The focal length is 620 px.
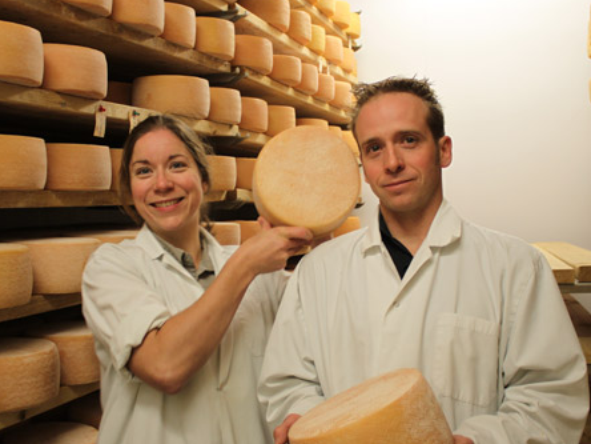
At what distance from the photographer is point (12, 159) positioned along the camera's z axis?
187 cm

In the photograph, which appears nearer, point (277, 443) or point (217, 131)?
point (277, 443)

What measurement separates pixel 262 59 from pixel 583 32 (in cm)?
299

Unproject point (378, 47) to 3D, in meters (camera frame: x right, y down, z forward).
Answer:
(0.73, -1.54, 5.43)

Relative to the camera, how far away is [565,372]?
45.8 inches

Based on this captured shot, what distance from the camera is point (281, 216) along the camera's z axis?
1.43 metres

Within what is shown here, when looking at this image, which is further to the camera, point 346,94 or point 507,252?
point 346,94

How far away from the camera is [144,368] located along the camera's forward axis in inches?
50.6

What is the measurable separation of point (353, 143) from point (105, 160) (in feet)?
8.40

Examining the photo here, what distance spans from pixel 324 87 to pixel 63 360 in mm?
2869

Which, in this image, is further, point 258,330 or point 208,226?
point 208,226

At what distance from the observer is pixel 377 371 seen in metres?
1.22

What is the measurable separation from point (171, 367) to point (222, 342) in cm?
18

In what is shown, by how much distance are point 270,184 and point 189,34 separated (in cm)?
154

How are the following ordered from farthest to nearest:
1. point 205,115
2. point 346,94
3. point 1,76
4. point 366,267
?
point 346,94 → point 205,115 → point 1,76 → point 366,267

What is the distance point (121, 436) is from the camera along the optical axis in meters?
1.39

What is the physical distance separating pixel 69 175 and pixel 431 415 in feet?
5.10

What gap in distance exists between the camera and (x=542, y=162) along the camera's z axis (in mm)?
4950

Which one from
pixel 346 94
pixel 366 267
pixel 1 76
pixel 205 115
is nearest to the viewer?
pixel 366 267

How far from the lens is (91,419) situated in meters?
2.29

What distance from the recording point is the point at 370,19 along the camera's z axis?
5.46m

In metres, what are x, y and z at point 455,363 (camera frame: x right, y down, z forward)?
(0.31, 0.27, 1.18)

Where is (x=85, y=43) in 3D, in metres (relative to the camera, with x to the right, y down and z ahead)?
(-0.86, -0.73, 2.52)
